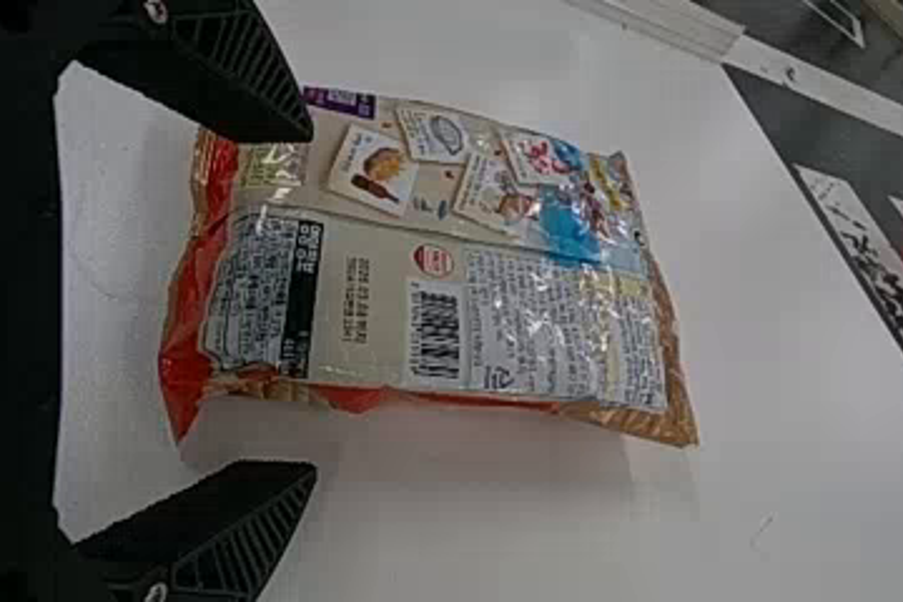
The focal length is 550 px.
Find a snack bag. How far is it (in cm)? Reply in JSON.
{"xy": [417, 264], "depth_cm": 19.9}
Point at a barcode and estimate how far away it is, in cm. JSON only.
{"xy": [432, 299], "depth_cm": 19.4}
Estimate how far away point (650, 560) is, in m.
0.226
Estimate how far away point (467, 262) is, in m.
0.209
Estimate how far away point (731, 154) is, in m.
0.499
